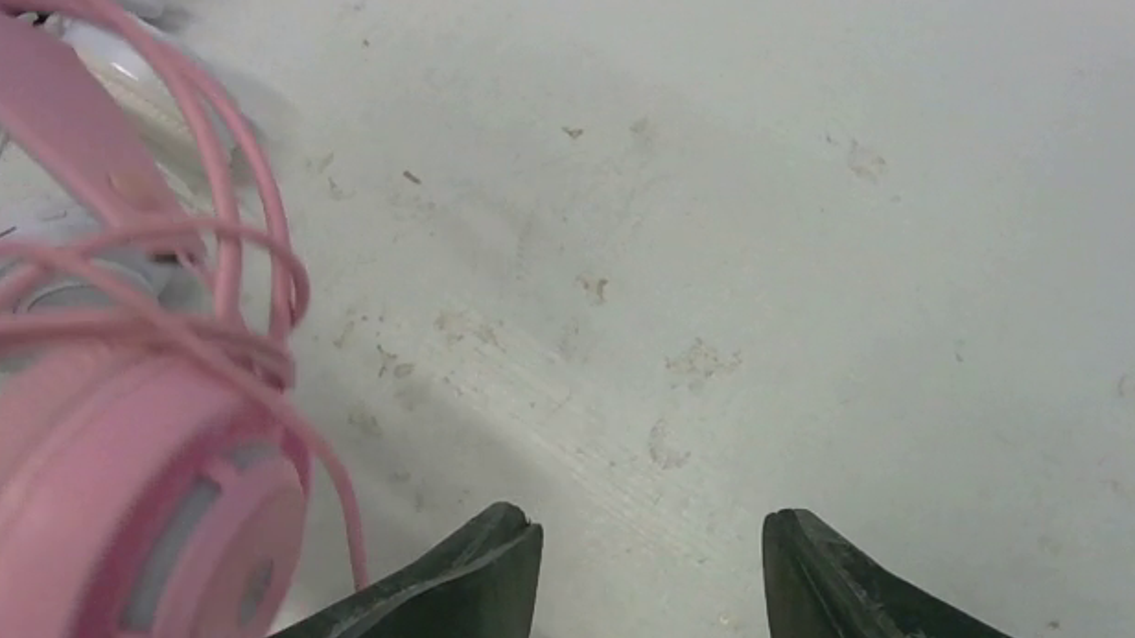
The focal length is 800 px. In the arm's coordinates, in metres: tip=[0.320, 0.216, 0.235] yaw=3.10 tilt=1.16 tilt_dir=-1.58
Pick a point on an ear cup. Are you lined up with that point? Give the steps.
Ear cup: at (96, 554)
Spot straight below the gripper: (683, 605)
Gap right in the picture: about -0.106 m
Gap up in the picture: about -0.006 m (measured in the arm's xy plane; from this camera angle, the point appears above the landing spot)
Picture right, in the arm's axes = (cos(yaw), sin(yaw)) = (cos(3.10), sin(3.10)) = (-0.999, 0.042)
Picture up, in the arm's axes = (-sin(yaw), cos(yaw)) = (-0.042, -0.999)
Move = gap right * picture right + gap up * picture up = -0.106 * (-0.999, 0.042) + (-0.006) * (-0.042, -0.999) = (0.106, 0.002) m
New position = tip + move = (0.320, 0.216) + (0.106, 0.002) = (0.426, 0.218) m
Length of the move = sqrt(0.106^2 + 0.002^2) = 0.106 m
Lined up (within 0.02 m)? 0.106 >= 0.02, so no
